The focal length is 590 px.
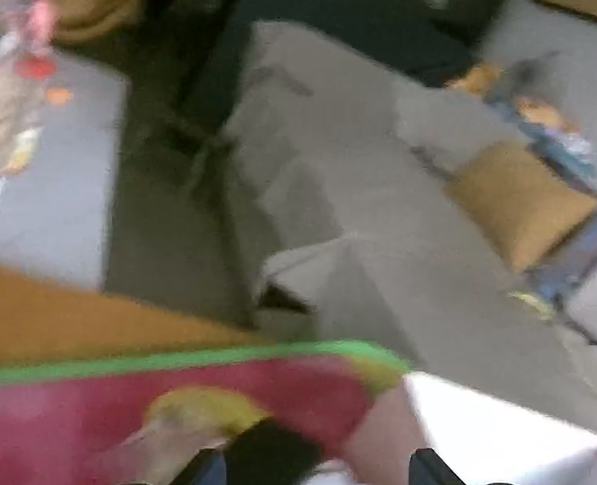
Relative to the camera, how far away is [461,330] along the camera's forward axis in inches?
32.62

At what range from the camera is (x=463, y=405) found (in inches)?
12.77

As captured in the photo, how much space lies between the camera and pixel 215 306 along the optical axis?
4.625ft

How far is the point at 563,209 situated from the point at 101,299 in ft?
3.86

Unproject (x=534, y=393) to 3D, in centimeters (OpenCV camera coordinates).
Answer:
(32.4, 20.1, 75.1)

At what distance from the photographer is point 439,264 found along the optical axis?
41.93 inches

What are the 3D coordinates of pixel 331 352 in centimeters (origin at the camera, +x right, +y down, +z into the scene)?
(2.4, 8.0, 43.3)

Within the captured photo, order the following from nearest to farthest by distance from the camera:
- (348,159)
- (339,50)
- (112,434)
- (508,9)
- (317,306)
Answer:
(112,434), (317,306), (348,159), (339,50), (508,9)

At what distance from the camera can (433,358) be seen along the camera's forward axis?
2.407ft

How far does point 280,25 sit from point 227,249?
2.873ft

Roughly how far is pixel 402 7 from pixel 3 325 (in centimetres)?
216.1

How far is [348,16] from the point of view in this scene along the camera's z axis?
2113mm

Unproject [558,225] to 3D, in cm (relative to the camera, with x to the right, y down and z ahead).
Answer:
(59.7, -5.2, 128.4)

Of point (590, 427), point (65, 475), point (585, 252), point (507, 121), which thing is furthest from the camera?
point (507, 121)

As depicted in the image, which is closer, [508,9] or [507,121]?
[507,121]

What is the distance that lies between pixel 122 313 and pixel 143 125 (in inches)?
69.80

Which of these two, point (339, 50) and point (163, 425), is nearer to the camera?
point (163, 425)

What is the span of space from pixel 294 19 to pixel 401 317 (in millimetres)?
1558

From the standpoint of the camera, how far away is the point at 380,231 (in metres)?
1.12

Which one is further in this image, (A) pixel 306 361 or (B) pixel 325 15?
(B) pixel 325 15

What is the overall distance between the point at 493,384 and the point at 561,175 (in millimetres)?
852

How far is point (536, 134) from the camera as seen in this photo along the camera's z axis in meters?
1.62

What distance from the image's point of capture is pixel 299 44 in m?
2.00
